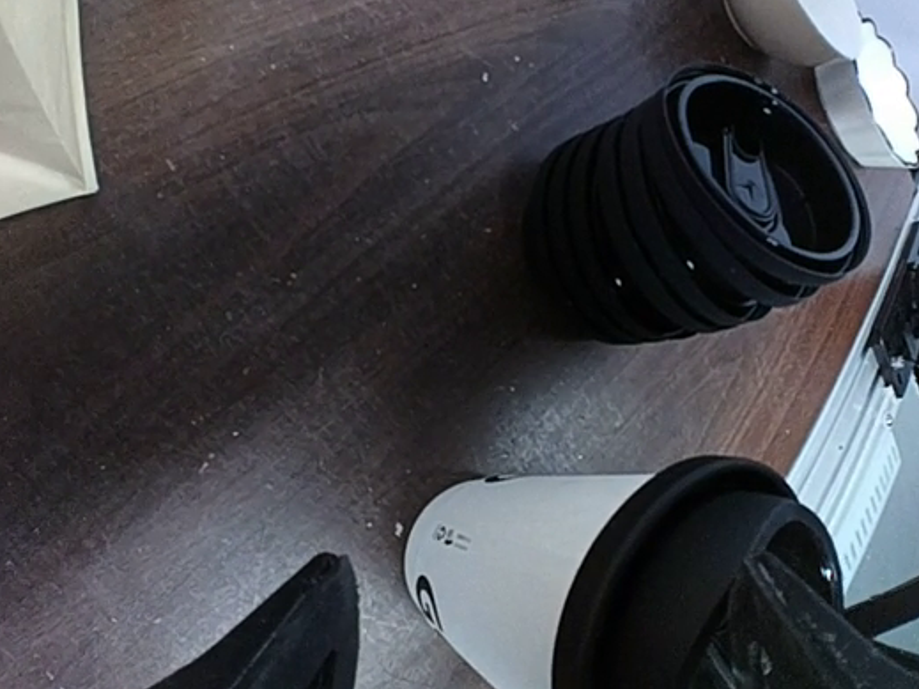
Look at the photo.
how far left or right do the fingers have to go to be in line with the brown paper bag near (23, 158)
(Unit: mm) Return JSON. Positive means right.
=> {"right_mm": -141}
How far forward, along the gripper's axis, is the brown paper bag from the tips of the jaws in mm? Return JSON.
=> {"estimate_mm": 56}
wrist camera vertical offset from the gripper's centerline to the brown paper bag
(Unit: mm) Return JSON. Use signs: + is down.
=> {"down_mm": -69}
